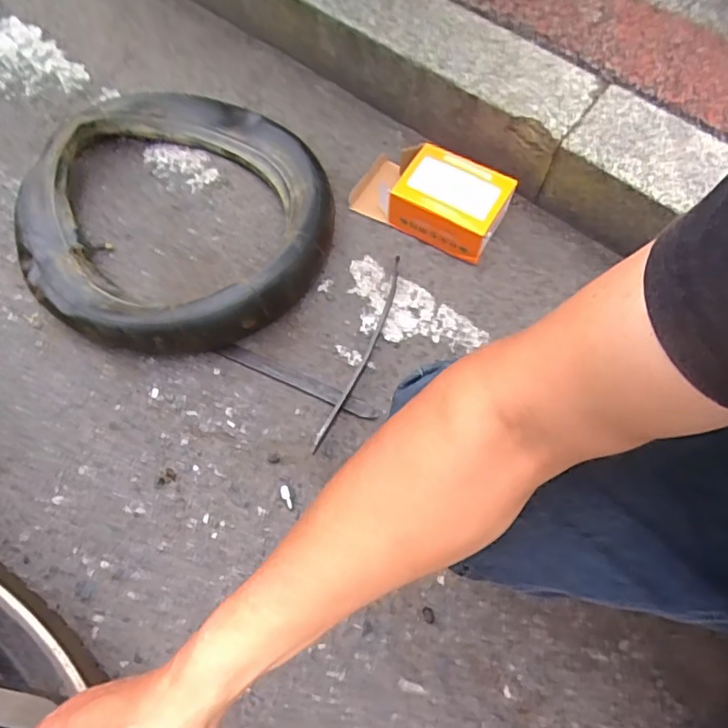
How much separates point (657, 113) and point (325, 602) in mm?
705

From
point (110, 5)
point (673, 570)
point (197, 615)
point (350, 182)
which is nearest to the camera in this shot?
point (673, 570)

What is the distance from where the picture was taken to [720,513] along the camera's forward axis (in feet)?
1.08

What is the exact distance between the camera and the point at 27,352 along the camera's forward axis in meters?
0.71

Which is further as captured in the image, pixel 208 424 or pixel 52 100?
pixel 52 100

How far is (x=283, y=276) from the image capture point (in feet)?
2.23

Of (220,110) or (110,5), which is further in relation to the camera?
(110,5)

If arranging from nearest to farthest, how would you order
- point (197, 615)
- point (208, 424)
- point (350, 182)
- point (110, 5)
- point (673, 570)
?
point (673, 570) < point (197, 615) < point (208, 424) < point (350, 182) < point (110, 5)

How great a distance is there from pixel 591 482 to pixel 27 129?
0.95 metres

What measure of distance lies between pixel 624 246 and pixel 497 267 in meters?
0.16

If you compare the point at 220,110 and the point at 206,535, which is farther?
the point at 220,110

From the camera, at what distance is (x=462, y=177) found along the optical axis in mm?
750

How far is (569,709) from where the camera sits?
56.3 centimetres

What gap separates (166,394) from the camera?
27.19 inches

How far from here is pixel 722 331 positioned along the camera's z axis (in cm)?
19.2

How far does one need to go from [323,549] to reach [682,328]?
0.20m

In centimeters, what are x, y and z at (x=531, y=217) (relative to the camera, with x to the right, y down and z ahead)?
(23.9, -20.8, 80.8)

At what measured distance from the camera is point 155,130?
2.705 feet

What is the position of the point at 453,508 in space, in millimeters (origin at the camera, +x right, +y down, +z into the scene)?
(46, 74, 294)

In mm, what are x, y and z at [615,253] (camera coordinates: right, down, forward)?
(341, -150, 773)

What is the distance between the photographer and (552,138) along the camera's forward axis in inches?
27.47

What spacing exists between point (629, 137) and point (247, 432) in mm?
583

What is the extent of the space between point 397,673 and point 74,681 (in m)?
0.30
